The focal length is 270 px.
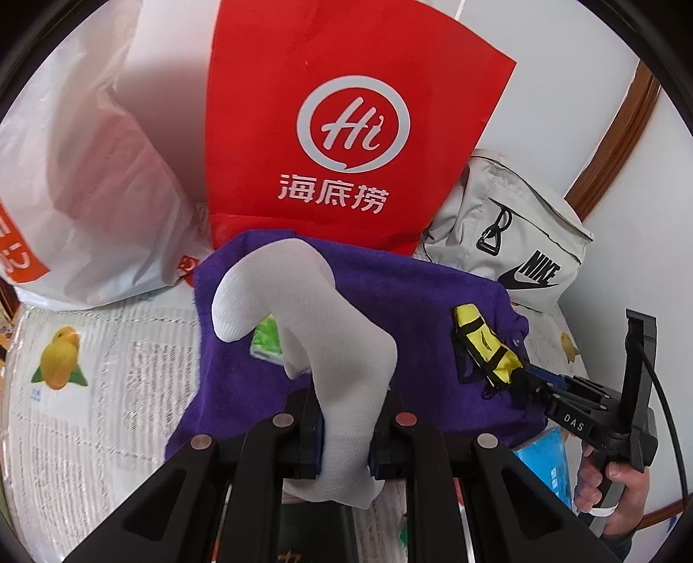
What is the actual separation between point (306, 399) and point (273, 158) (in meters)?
0.18

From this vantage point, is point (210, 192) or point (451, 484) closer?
point (451, 484)

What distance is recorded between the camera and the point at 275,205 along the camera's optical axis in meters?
0.22

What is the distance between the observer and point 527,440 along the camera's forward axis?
193mm

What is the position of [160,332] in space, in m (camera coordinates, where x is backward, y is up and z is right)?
(-0.194, -0.028, -0.160)

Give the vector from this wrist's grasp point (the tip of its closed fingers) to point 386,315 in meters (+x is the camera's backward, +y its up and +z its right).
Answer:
(-0.141, 0.019, 0.045)

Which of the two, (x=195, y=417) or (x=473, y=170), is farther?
(x=473, y=170)

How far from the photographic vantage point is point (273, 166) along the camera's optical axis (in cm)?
18.9

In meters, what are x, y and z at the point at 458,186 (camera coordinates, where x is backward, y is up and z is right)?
(-0.291, 0.145, 0.147)

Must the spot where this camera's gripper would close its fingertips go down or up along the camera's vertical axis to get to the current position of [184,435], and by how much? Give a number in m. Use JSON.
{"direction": "down", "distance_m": 0.050}

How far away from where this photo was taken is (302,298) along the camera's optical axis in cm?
7.5

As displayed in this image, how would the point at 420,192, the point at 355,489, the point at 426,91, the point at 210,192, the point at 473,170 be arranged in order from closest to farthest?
the point at 355,489, the point at 426,91, the point at 210,192, the point at 420,192, the point at 473,170

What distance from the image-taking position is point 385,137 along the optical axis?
17.6cm

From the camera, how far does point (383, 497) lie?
0.17m

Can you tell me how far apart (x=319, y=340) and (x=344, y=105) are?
168 millimetres

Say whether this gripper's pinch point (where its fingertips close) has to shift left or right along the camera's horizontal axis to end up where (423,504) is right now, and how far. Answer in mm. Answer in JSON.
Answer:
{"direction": "right", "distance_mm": 19}

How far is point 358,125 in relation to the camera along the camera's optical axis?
0.543 feet

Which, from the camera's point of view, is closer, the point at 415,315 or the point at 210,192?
the point at 210,192

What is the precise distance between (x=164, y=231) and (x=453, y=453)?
247 millimetres

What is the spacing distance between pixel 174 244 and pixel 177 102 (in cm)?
16.4

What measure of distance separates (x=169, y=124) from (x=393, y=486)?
1.381ft

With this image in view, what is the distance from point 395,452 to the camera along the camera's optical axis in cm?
6.8

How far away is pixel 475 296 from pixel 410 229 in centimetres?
13.1

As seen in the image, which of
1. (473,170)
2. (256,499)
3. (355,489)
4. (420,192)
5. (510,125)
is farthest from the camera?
(510,125)

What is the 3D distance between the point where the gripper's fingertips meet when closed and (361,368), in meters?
0.06

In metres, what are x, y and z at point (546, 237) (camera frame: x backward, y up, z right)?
(-0.286, 0.090, 0.288)

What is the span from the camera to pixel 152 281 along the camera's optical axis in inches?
7.57
